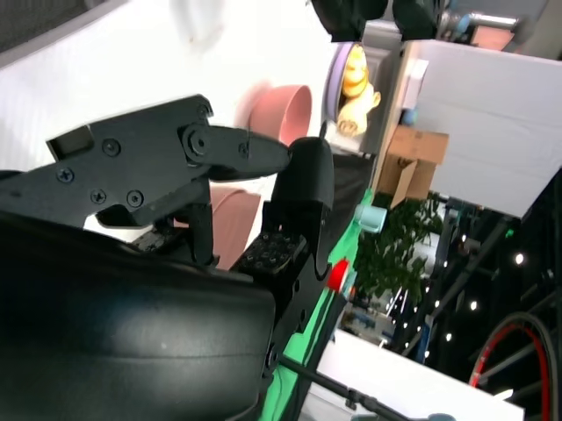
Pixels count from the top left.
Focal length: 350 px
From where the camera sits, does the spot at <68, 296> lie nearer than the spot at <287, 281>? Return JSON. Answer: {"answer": true}
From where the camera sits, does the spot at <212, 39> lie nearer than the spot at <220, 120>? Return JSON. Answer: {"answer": true}
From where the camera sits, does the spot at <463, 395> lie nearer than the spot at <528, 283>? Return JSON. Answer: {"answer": true}
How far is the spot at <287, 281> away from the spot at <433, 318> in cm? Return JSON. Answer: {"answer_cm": 568.4}
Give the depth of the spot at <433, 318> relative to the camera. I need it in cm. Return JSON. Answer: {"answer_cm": 511.3}
